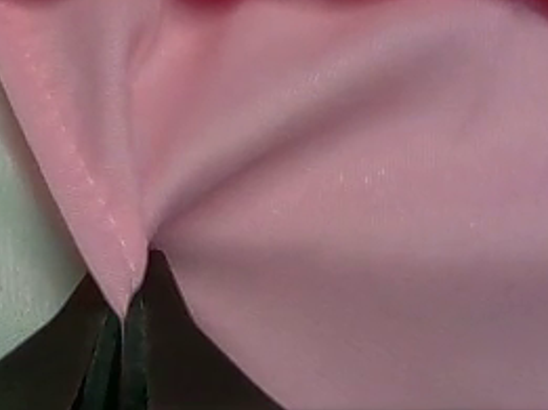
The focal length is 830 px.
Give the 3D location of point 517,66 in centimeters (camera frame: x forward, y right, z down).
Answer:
(22.2, 6.3, -3.6)

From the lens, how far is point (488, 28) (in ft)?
0.725

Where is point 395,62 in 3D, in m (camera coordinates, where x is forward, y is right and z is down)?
(0.206, 0.029, -0.035)

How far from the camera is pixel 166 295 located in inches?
4.69

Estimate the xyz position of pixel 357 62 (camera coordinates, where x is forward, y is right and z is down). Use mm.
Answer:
(202, 20, -35)

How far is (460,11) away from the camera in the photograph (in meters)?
0.218

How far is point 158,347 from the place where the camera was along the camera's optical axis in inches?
3.81

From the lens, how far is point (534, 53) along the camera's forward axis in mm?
225

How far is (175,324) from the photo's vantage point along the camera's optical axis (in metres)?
0.105

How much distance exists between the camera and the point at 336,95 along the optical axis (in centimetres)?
19.8

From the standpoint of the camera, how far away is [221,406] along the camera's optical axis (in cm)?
8.1

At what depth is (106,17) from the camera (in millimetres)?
181
